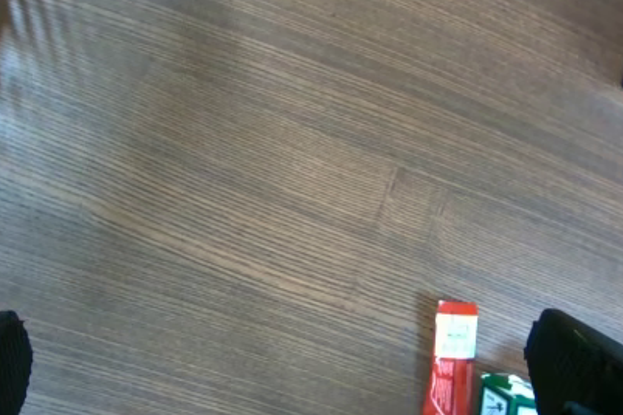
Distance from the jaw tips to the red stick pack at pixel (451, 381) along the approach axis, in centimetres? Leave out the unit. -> 14.0
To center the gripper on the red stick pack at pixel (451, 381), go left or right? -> right
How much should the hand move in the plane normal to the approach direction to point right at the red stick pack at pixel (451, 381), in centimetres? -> right 10.2, down 17.8
